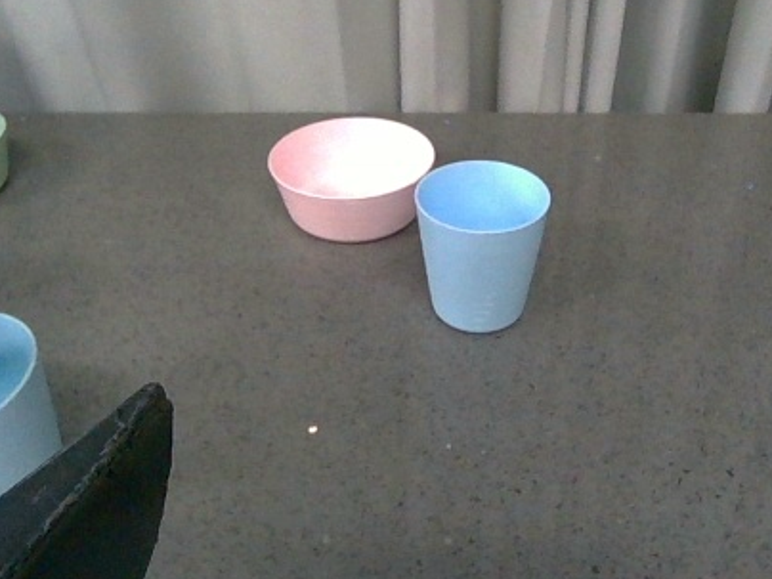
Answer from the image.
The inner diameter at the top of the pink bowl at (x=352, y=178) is 11.4 cm.
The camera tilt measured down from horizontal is 38 deg.
